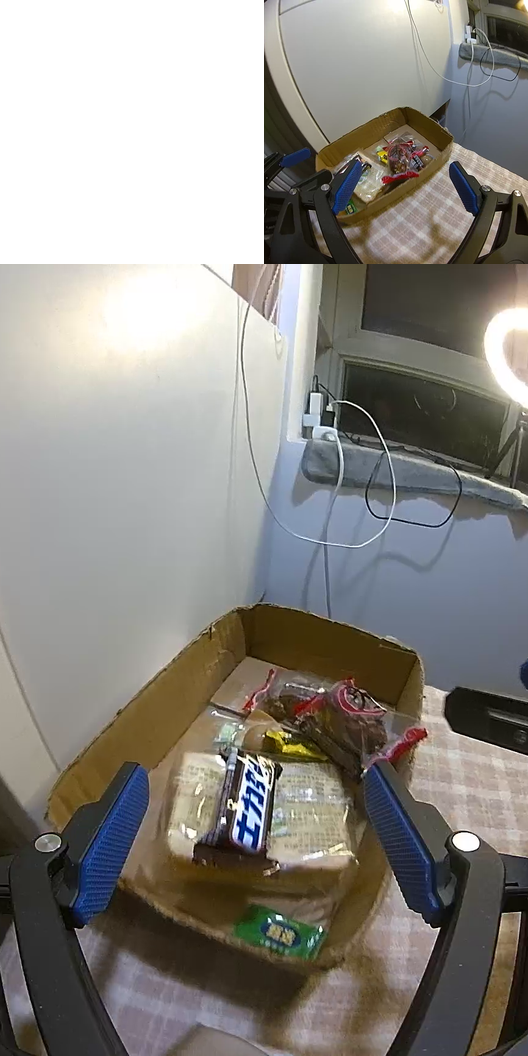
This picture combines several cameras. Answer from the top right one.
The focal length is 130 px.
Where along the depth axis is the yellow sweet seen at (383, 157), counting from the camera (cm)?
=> It's 24.7 cm away.
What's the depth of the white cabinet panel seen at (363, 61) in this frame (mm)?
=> Somewhere near 256 mm.
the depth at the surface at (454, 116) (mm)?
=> About 701 mm.
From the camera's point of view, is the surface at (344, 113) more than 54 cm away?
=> No
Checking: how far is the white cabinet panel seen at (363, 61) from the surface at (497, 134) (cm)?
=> ~70.0 cm
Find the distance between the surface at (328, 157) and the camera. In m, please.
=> It's about 0.268 m away.
